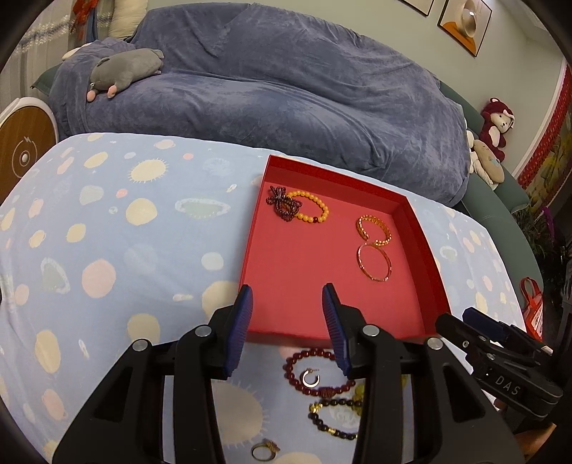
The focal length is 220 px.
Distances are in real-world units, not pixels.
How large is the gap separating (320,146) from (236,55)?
715 mm

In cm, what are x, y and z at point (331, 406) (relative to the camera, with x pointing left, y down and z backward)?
(-4.2, 16.2, -15.4)

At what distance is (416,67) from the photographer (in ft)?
3.298

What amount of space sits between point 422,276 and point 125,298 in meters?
0.361

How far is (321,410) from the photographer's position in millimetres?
150

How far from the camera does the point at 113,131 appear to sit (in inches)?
24.17

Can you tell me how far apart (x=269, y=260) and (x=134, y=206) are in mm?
192

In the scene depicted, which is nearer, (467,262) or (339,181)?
(339,181)

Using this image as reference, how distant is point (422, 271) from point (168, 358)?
307 millimetres

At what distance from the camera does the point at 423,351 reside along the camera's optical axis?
64 millimetres

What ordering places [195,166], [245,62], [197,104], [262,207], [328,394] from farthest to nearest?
1. [245,62]
2. [197,104]
3. [195,166]
4. [262,207]
5. [328,394]

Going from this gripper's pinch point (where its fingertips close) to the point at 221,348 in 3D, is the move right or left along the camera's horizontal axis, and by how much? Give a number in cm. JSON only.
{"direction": "left", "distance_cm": 2.4}

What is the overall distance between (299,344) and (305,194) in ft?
0.724

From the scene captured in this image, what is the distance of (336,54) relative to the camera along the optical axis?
0.886 meters

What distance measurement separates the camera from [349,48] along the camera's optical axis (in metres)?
0.924

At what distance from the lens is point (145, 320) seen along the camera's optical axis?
0.532 ft

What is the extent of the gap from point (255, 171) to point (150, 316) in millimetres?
264

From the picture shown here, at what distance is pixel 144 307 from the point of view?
170mm

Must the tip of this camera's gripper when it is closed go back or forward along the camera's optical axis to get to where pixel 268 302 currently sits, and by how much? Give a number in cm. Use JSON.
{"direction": "forward", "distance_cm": 8.1}

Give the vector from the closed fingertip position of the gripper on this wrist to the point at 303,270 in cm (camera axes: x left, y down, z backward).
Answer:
(-1.9, 0.8, -11.6)

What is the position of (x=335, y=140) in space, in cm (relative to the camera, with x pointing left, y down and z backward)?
(-18.7, -34.9, -77.4)

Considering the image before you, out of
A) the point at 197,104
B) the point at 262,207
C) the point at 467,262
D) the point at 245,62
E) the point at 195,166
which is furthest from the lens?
the point at 245,62

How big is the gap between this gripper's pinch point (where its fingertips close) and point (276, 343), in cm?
7.7

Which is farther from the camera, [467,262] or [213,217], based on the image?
[467,262]

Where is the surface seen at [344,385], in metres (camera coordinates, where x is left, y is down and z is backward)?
(-0.055, 0.148, -0.169)

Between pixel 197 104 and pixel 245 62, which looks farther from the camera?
pixel 245 62

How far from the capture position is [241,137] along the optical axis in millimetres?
734
